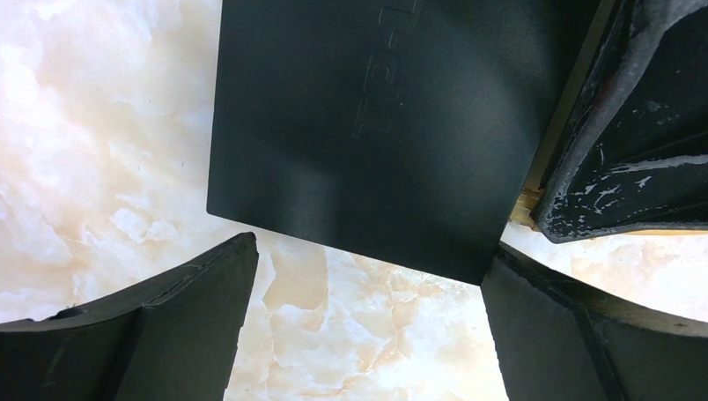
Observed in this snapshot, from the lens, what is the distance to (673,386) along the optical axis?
5.3 centimetres

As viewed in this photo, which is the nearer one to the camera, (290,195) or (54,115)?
(290,195)

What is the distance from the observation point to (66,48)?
14.6 cm

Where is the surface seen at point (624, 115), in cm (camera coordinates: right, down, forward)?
(6.1, -1.9, 8.3)

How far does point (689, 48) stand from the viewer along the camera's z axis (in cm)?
6.6

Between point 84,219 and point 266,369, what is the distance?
112 mm

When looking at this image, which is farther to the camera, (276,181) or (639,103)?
(276,181)

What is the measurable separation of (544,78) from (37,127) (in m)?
0.194

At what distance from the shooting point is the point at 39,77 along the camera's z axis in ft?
0.499

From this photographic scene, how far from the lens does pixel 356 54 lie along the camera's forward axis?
10.5 cm

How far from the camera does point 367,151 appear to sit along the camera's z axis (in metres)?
0.115

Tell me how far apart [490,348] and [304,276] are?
0.294 feet

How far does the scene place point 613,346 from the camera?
6.4cm

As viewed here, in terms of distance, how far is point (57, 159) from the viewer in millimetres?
165

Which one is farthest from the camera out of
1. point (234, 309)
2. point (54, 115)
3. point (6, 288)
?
point (6, 288)

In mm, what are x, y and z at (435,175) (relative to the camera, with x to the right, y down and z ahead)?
(25, -8, 115)

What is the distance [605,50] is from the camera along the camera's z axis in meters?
0.081

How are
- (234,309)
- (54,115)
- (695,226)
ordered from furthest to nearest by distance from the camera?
(54,115), (234,309), (695,226)

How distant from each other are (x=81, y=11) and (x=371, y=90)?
116 millimetres

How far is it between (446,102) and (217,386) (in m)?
0.108

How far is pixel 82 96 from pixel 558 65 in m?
0.172

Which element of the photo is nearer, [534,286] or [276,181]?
[534,286]

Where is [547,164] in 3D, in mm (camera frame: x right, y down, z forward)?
(59, -11, 115)
